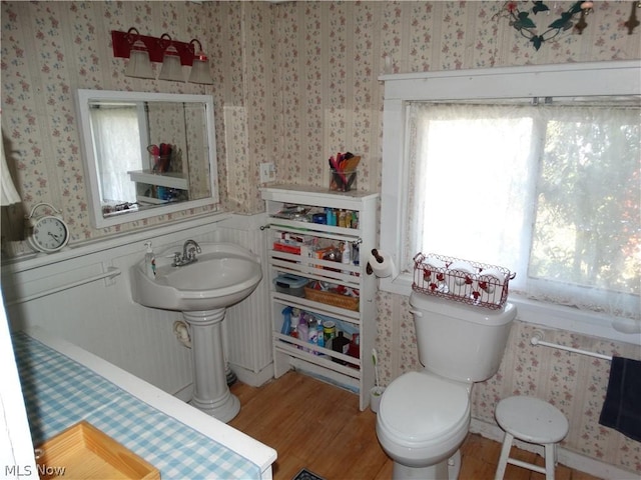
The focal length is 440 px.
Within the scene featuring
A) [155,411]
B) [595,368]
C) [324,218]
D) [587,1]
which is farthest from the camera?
[324,218]

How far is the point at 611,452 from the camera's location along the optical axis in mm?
2020

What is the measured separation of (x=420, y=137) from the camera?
228 centimetres

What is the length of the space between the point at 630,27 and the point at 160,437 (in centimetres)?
207

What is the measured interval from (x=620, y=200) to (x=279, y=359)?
2.06 metres

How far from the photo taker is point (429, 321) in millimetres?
2102

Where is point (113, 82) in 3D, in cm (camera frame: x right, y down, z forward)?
(-98, -75, 209)

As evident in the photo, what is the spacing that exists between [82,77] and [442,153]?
172 centimetres

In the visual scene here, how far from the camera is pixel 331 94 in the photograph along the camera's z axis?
244cm

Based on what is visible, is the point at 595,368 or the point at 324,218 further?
the point at 324,218

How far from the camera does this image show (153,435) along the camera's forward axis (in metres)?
1.11

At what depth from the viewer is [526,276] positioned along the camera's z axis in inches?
83.2

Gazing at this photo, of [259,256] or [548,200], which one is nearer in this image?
[548,200]

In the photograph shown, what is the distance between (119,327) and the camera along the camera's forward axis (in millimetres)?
2229

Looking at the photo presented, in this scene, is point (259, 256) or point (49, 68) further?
point (259, 256)

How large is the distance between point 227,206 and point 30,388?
1528 mm

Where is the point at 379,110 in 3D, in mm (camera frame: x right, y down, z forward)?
(304, -672, 2291)

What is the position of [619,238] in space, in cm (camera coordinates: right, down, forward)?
(125, -1, 184)

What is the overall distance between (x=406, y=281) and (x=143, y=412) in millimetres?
1569

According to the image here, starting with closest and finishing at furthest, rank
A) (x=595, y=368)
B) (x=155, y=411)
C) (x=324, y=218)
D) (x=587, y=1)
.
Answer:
(x=155, y=411) → (x=587, y=1) → (x=595, y=368) → (x=324, y=218)

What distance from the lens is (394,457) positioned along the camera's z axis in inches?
69.0

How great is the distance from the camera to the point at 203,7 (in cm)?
244

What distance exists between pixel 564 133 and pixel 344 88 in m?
1.10
